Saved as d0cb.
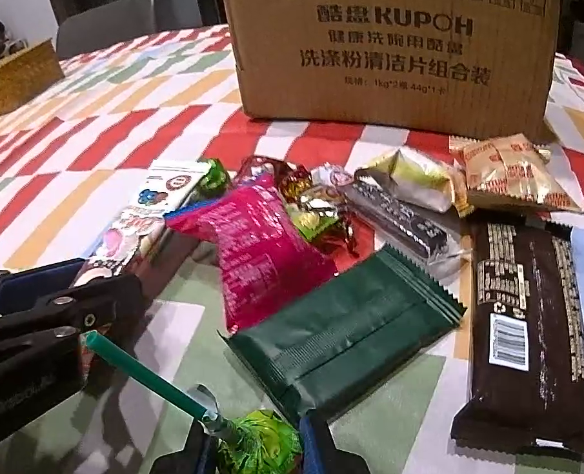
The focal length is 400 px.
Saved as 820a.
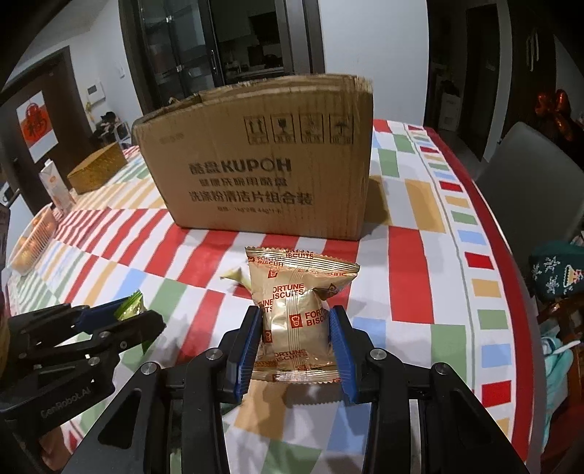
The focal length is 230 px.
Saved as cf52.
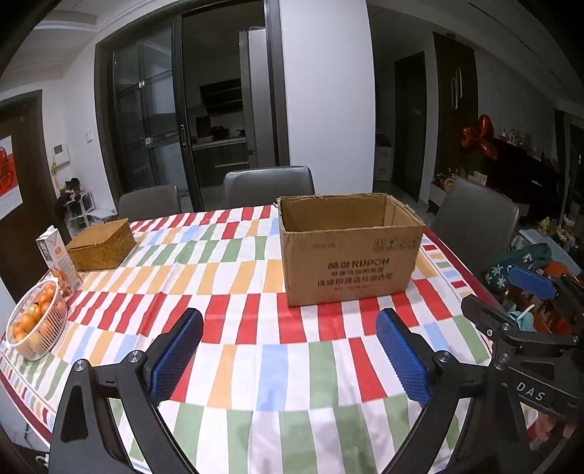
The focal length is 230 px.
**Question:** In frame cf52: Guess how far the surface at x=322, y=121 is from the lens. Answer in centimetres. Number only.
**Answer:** 128.0

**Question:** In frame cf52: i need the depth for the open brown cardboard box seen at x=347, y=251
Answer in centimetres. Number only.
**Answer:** 32.7

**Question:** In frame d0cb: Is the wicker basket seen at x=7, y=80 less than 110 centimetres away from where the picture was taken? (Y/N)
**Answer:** Y

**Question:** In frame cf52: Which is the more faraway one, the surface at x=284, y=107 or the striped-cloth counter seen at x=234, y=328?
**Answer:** surface at x=284, y=107

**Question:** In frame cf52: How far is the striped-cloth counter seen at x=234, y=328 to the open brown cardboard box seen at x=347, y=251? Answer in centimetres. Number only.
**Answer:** 22.4

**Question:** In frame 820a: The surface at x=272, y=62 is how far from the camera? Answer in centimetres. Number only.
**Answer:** 256.9

